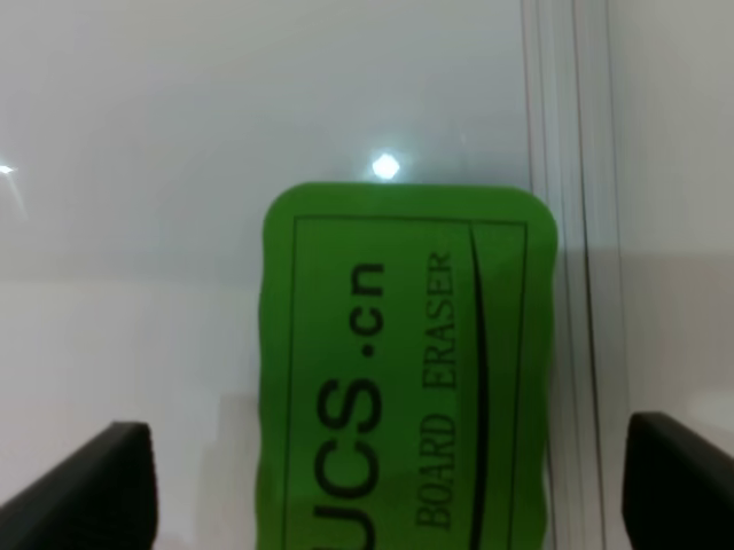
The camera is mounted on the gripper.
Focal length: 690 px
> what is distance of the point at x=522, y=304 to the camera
14.4cm
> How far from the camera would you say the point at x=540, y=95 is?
16.4cm
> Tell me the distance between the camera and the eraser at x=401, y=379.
14.8cm
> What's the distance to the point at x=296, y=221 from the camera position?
15.1cm
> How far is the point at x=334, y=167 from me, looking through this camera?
17.1cm
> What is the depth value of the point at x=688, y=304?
16.4cm
